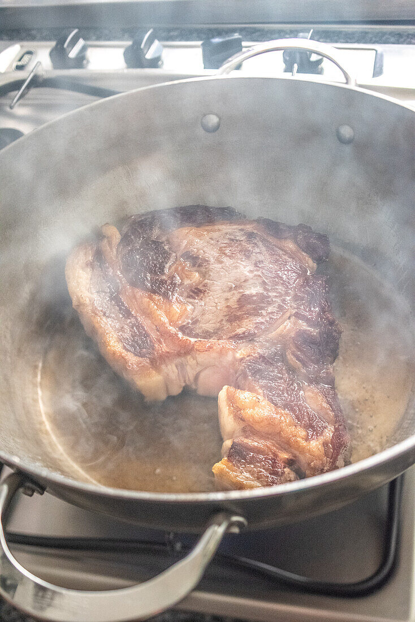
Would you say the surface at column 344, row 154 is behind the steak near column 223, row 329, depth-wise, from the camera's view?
yes

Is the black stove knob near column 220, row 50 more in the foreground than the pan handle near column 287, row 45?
no

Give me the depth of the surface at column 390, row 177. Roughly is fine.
54 centimeters

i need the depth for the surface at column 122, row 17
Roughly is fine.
71 centimeters

